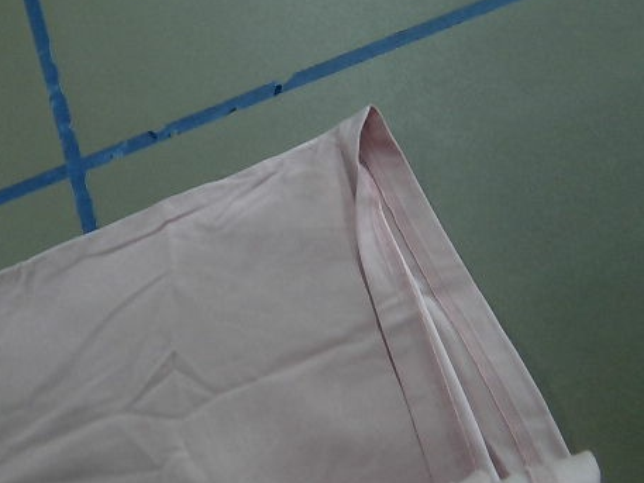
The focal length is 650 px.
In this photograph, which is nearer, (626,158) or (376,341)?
(376,341)

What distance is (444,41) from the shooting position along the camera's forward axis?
38.1 cm

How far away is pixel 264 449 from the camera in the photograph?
0.974 feet

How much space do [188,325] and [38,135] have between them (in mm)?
160

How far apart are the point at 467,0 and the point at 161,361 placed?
26.9 centimetres

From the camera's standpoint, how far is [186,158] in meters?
0.368

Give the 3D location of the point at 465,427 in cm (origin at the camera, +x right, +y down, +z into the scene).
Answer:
(6.4, 8.3, 29.2)

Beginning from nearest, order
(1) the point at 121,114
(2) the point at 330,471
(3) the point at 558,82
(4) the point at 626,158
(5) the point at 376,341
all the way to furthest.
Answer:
(2) the point at 330,471, (5) the point at 376,341, (4) the point at 626,158, (3) the point at 558,82, (1) the point at 121,114

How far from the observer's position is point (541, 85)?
363mm

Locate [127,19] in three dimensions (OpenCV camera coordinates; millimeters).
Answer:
(-124, -142, 417)

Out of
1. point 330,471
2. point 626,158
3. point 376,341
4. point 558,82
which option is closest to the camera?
point 330,471

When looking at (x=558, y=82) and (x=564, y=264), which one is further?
(x=558, y=82)

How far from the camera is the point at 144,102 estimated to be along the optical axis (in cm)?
38.8

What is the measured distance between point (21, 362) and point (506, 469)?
9.51 inches

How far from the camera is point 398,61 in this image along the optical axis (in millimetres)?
379

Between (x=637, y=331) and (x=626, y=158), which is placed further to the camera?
(x=626, y=158)

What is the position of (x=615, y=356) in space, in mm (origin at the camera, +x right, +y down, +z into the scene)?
(132, 52, 299)

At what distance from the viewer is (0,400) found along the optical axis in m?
0.318

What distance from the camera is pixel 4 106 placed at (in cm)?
39.8

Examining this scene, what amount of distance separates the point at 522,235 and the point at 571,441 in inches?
3.91

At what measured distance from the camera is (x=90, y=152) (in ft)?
1.236

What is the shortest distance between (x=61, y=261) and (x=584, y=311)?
0.267 m

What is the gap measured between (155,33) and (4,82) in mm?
101
